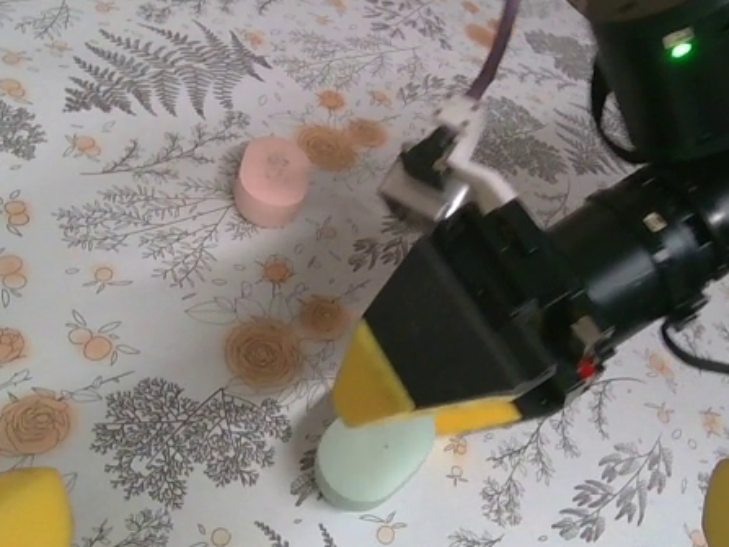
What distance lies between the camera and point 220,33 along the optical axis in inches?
18.82

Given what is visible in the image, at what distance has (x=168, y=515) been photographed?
0.26 m

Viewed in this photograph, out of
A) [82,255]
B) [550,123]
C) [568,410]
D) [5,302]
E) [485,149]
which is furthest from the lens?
[550,123]

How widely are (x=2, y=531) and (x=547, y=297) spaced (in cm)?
17.8

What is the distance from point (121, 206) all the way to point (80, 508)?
6.38 inches

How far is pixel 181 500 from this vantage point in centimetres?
26.7

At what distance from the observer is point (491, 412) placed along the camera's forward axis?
30.3cm

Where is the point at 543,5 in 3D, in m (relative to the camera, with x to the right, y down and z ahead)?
(0.212, -0.316, 0.738)

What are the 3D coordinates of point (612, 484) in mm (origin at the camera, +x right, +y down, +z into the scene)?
(137, 116, 349)

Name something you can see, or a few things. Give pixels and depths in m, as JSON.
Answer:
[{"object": "pink oval case", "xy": [274, 178], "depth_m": 0.364}]

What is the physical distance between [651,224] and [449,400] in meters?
0.11

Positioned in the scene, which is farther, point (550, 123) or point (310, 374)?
point (550, 123)

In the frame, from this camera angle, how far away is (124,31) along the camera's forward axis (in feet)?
1.44

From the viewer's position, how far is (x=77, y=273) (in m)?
0.31

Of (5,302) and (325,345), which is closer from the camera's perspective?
(5,302)

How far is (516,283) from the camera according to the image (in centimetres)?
21.2

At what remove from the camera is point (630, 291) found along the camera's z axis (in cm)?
23.7

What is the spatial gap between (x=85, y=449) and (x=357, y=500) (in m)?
0.12
